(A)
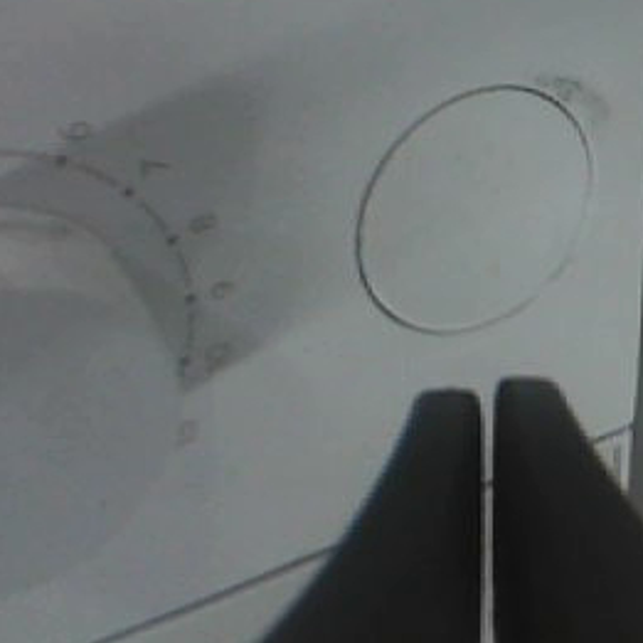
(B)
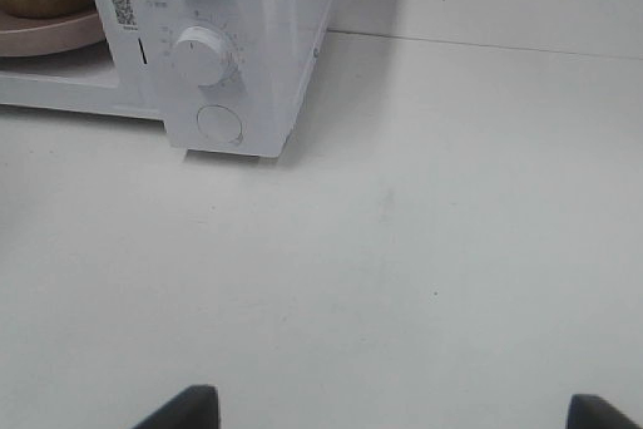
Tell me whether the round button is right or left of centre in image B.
left
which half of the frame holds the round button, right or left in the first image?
right
